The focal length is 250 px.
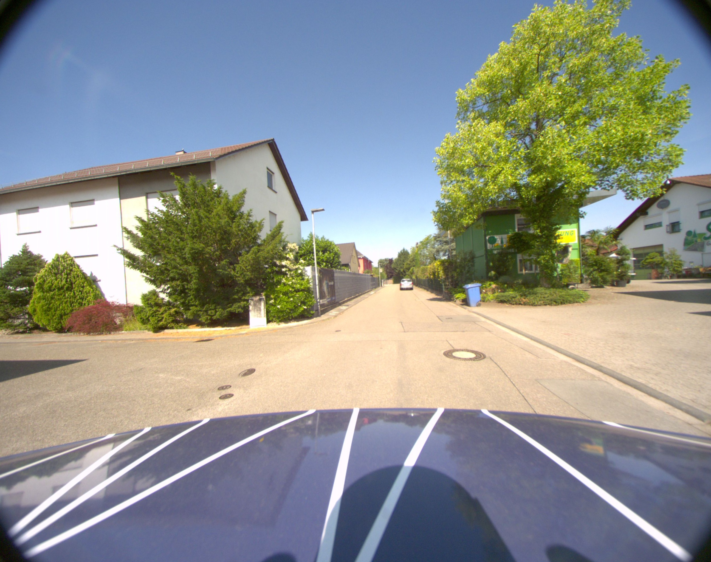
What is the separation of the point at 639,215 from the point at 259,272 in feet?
137

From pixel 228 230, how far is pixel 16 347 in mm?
9333

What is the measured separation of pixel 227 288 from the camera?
11.1 meters

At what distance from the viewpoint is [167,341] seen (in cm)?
872

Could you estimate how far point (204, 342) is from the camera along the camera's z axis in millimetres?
8342

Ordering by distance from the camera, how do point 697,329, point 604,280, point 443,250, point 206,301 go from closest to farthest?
point 697,329 < point 206,301 < point 604,280 < point 443,250

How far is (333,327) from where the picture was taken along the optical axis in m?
9.25

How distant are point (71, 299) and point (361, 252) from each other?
50.1 meters

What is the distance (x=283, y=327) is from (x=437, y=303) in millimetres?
7942

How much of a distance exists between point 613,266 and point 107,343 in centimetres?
2561

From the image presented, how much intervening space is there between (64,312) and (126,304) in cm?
198

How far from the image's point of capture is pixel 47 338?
1078 centimetres

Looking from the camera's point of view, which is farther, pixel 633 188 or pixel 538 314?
pixel 633 188

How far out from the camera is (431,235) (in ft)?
248

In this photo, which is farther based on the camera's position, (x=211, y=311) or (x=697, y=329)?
(x=211, y=311)

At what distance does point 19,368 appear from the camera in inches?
250

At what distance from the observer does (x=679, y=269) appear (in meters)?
22.1

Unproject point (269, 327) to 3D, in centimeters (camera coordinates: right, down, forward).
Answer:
(-343, 170, 980)

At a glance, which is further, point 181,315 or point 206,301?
point 181,315

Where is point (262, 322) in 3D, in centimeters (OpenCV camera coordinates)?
(-361, 148, 954)

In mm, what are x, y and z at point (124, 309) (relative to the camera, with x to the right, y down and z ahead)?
(-10557, 1185, 11336)

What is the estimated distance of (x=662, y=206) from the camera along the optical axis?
85.5ft

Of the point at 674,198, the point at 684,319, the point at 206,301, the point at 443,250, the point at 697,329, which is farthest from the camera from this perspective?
the point at 443,250
